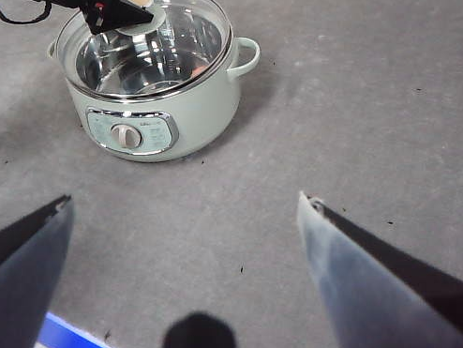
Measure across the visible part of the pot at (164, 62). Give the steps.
True span ≈ 23.0 cm
Edge pixels: (77, 109), (233, 37)
Apparent span = √((233 - 77)² + (109 - 37)²) = 172 px
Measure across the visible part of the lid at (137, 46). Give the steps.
True span ≈ 23.2 cm
Edge pixels: (66, 77), (221, 10)
Apparent span = √((221 - 66)² + (77 - 10)²) = 169 px
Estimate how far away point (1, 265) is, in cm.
8.6
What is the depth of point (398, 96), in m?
0.64
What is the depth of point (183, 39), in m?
0.66
